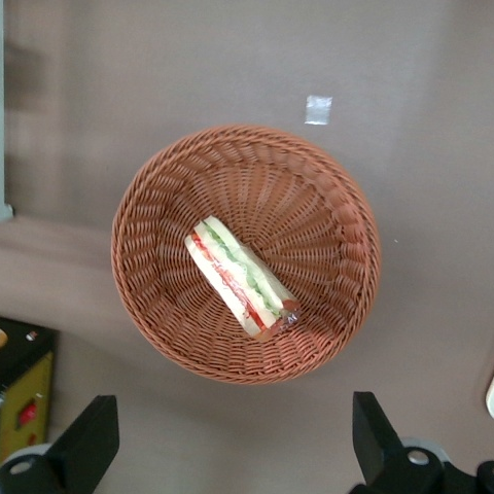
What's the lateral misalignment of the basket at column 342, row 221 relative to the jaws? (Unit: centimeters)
10.3 cm right
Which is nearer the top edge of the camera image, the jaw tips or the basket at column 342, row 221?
the basket at column 342, row 221
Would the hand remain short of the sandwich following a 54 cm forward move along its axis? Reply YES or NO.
NO
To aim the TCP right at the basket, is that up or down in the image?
up
